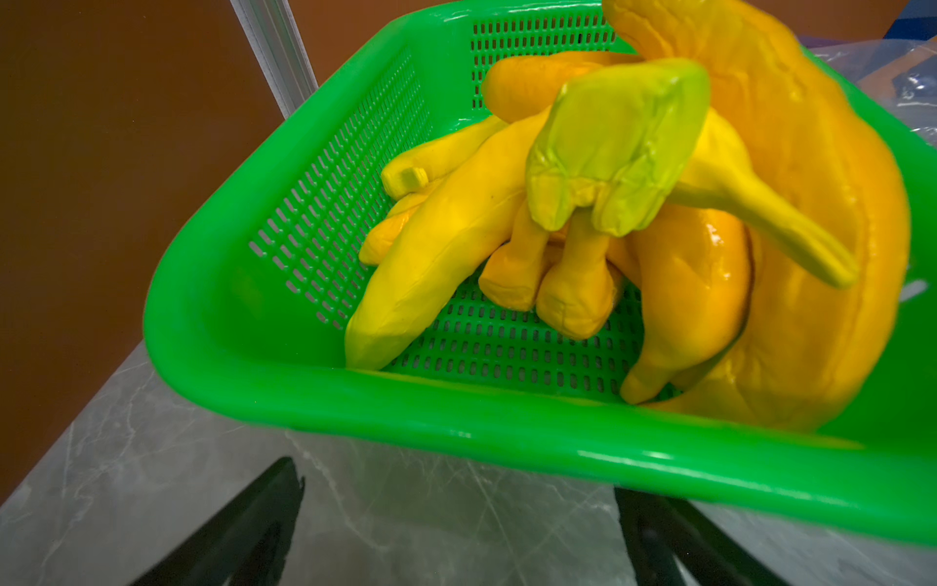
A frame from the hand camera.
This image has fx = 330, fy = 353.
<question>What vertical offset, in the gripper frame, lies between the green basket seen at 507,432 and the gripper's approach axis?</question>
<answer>up 3.2cm</answer>
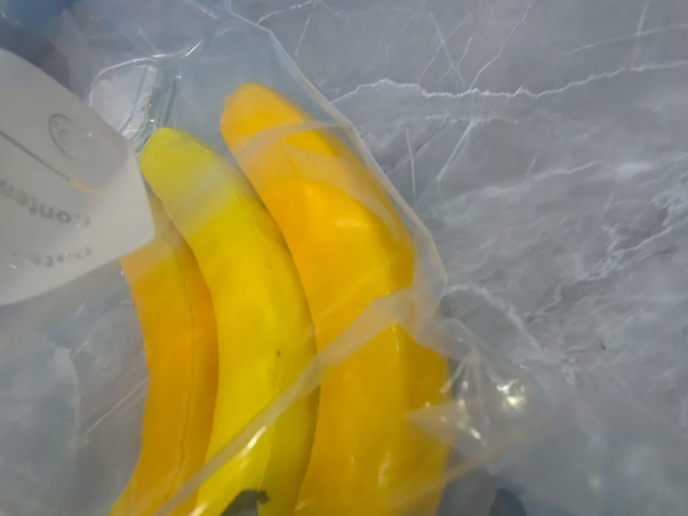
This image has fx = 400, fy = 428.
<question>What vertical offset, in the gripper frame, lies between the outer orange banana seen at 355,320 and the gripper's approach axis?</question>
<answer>up 3.2cm</answer>
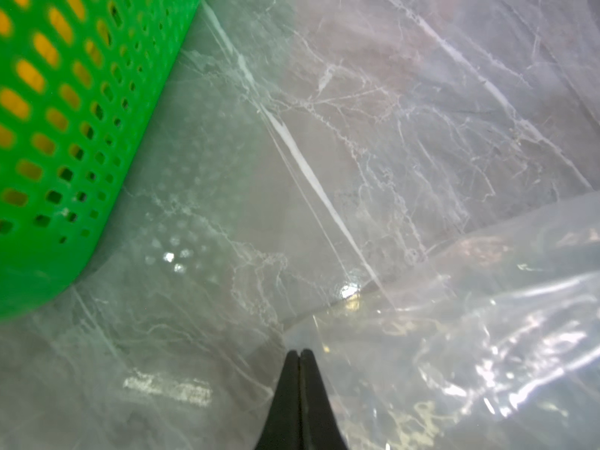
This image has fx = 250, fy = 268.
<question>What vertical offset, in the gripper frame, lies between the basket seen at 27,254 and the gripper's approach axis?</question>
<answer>up 4.4cm</answer>
